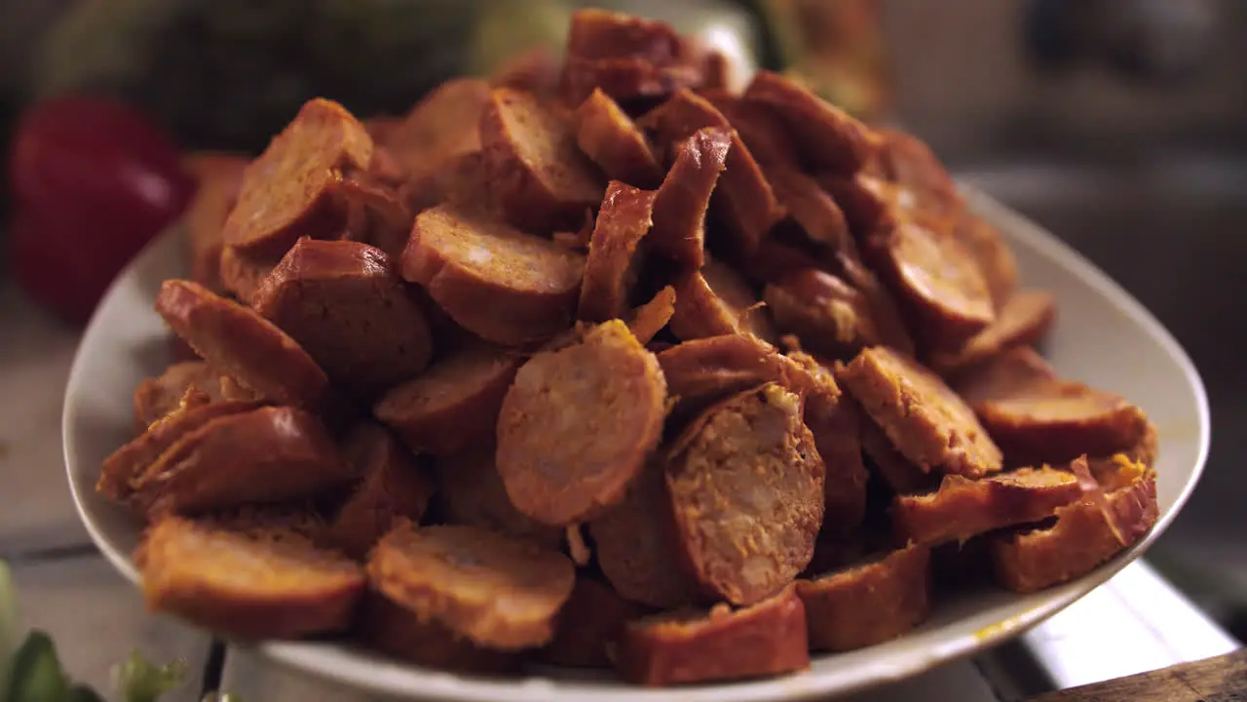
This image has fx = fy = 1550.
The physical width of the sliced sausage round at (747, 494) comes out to 2.6 cm.
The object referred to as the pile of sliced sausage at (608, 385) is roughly 17.7 cm long.
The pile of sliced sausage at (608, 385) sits 25.6 cm from the camera.
